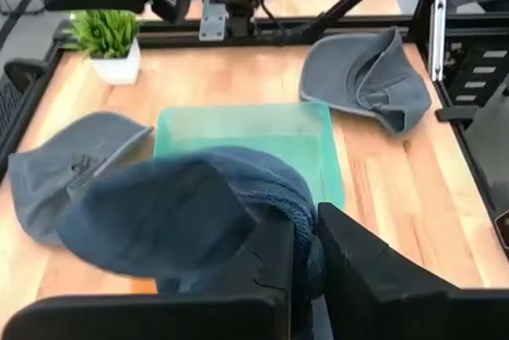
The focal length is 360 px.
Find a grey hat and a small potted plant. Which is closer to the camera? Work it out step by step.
Grey hat: at (362, 78), depth ≈ 64.6 cm
Small potted plant: at (104, 28), depth ≈ 55.9 cm
Comparison: 55.9 < 64.6
Answer: small potted plant
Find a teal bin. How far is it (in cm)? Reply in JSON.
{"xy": [286, 130], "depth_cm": 58.1}
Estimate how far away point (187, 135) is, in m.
0.57
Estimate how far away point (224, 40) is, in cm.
71.7
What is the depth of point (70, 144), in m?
0.55
